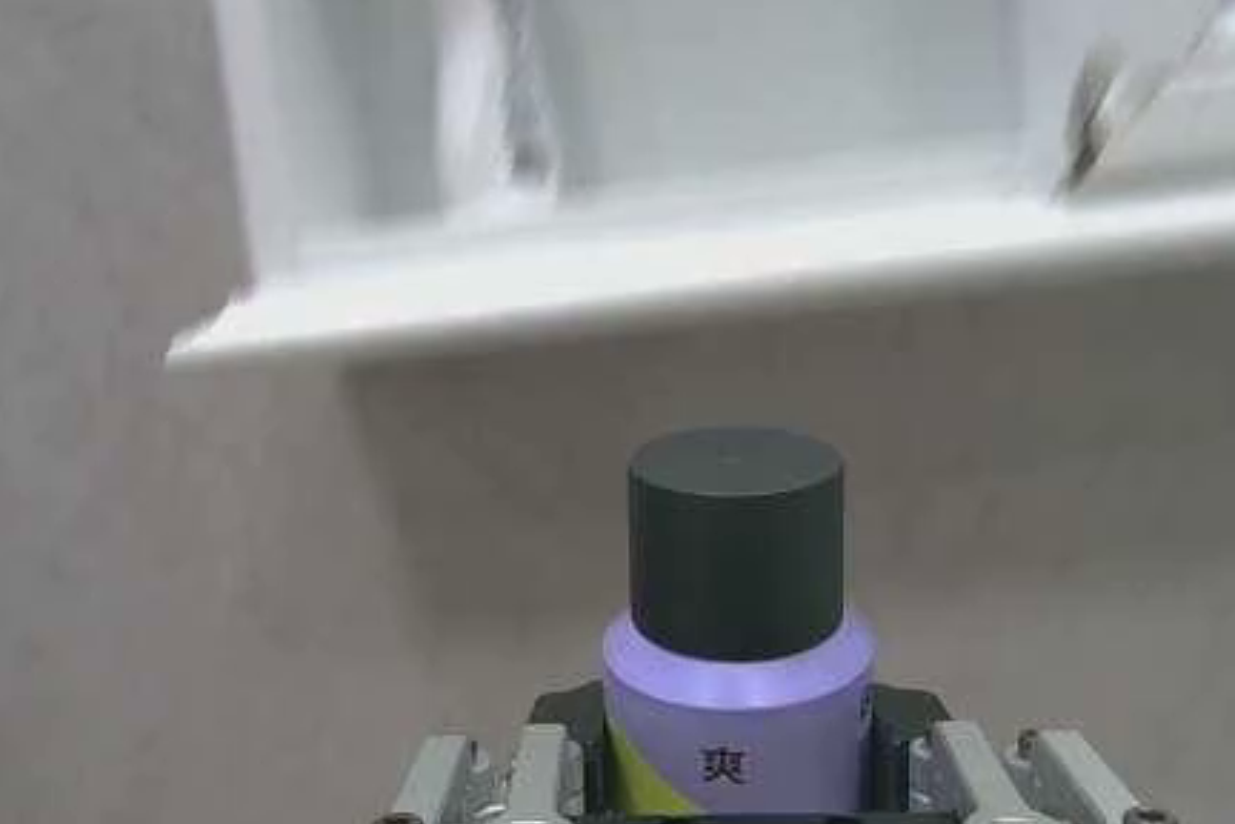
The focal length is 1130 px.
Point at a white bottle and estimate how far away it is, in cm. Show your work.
Position in the image: (473, 47)
Opposite edges: (433, 17), (533, 6)
Size in the image = √((533 − 433)² + (17 − 6)²) = 101 px
Actual size ≈ 3.4 cm
Distance from the camera = focal length × actual size ÷ size in the image = 1130 × 3.4 ÷ 101 = 38.0 cm
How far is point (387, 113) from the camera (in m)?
0.454
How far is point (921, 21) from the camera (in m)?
0.429
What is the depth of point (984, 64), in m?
0.430
